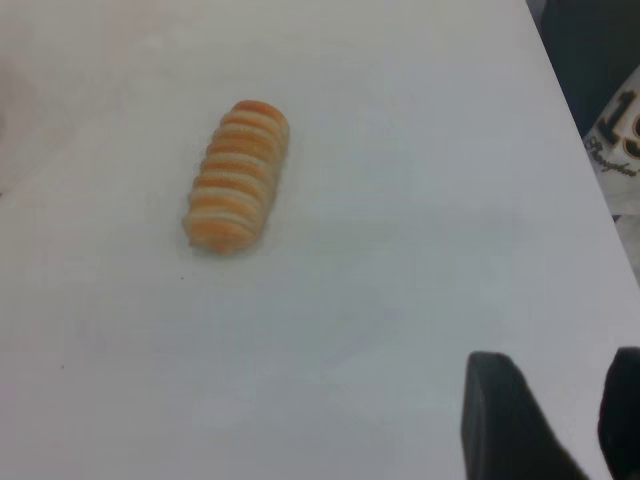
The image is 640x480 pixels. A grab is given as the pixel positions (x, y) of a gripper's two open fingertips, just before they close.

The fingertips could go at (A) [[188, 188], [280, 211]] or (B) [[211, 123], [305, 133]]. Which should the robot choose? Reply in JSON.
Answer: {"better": "A", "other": "off_balance"}

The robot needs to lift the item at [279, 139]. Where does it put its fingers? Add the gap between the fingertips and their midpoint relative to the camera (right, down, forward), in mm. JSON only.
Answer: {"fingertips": [[191, 172], [289, 190]], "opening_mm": 84, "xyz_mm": [-62, -53, 509]}

